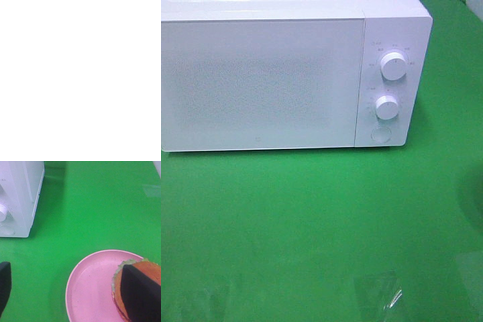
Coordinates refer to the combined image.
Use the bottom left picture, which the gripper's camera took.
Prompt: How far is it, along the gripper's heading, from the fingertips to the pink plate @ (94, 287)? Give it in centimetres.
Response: Roughly 20.9 cm

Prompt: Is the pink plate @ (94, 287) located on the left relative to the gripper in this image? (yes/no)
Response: No

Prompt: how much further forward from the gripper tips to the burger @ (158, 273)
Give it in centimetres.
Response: Roughly 14.2 cm

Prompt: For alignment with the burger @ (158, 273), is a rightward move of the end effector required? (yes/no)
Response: Yes

